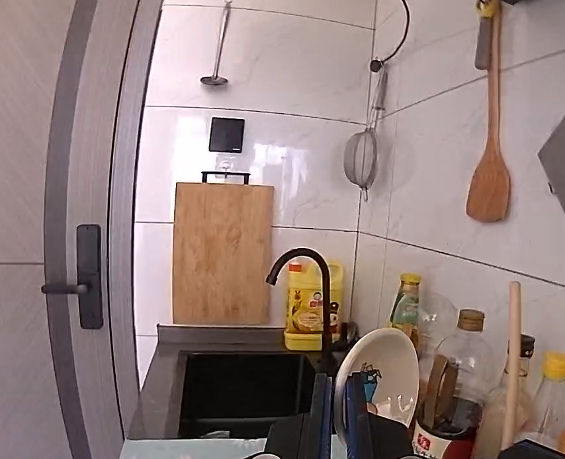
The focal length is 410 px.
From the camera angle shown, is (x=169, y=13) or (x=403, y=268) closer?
(x=403, y=268)

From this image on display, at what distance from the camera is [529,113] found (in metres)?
0.47

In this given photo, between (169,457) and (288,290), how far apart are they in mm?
584

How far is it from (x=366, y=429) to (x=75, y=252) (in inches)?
43.42

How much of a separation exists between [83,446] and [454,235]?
1211 millimetres

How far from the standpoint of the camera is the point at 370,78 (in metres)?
1.08

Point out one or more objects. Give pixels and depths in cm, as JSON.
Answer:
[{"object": "faucet", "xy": [326, 311], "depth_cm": 95.4}, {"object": "black sink", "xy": [241, 391], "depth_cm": 98.6}, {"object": "cutting board", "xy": [221, 252], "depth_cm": 104.1}, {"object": "white ceramic spoon", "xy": [382, 378], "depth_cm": 13.3}]

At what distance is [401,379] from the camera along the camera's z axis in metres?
0.13

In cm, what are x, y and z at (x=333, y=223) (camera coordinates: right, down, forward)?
(13.9, -1.6, 111.0)

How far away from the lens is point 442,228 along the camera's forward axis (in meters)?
0.68

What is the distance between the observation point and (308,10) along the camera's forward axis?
104.6 cm

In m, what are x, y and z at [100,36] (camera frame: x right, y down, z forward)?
(-0.523, -0.549, 0.977)

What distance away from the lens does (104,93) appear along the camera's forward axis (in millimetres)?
995

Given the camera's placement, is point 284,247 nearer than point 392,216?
No

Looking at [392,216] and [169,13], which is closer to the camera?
[392,216]

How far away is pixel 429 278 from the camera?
0.71 meters

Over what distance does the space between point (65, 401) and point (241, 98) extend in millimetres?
1003

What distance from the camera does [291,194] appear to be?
1.08m
